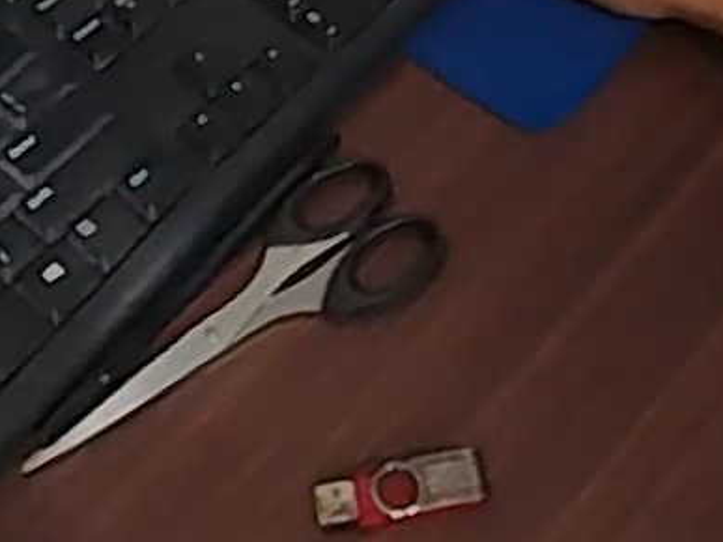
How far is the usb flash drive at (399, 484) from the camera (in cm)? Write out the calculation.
Opposite edges: (312, 509), (484, 472)
Physical size across the view ≈ 5.5 cm
Size in the image = √((484 - 312)² + (509 - 472)²) = 176 px
Focal length ≈ 1320 px
Distance from the camera = focal length × physical size / size in the image = 1320 × 5.5 / 176 = 41.2 cm
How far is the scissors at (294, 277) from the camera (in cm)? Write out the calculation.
Opposite edges: (26, 458), (442, 268)
Physical size across the view ≈ 15.5 cm
Size in the image = √((442 - 26)² + (458 - 268)²) = 457 px
Distance from the camera = focal length × physical size / size in the image = 1320 × 15.5 / 457 = 44.8 cm
